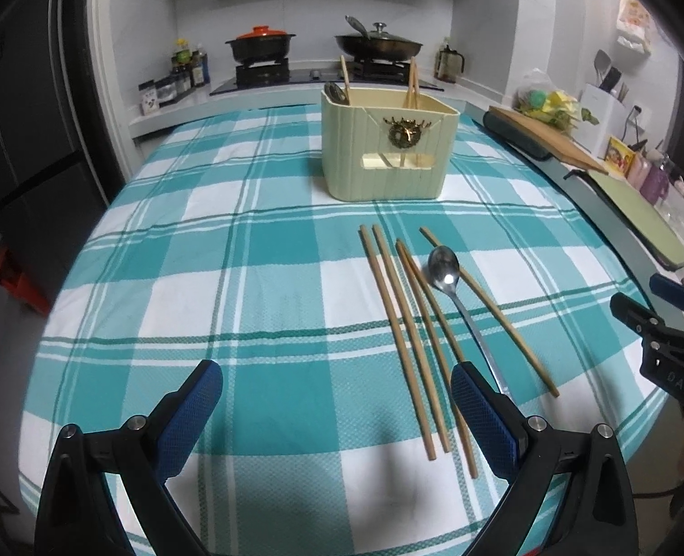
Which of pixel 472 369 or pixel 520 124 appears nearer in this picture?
pixel 472 369

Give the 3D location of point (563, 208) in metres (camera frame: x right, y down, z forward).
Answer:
(0.415, -0.132, 0.391)

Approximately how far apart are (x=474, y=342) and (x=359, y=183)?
0.221 metres

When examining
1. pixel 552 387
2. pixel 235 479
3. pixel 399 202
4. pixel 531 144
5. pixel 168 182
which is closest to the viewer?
pixel 235 479

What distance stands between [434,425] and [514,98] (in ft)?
3.656

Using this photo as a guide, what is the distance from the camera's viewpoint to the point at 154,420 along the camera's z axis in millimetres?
62

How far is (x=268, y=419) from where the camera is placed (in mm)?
170

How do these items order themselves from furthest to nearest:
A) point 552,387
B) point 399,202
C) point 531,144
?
point 531,144 > point 399,202 > point 552,387

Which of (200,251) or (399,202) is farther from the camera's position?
(399,202)

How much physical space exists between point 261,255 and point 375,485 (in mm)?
230

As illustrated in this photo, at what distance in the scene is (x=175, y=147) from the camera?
500mm

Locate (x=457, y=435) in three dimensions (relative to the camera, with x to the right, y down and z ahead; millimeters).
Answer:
(83, 111, 164)

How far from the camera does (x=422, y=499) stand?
0.437ft

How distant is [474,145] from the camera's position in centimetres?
52.6

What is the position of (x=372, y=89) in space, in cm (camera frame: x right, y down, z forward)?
(4.6, -27.4, 34.0)

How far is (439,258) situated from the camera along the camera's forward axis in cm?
25.0

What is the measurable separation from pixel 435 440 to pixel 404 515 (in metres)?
0.058

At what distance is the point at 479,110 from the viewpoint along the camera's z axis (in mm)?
633

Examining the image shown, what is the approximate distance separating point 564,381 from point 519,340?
0.065 m

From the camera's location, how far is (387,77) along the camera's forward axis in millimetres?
795

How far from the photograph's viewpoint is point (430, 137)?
0.947 feet

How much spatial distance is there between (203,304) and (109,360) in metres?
0.113

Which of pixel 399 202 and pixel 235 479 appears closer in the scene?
pixel 235 479
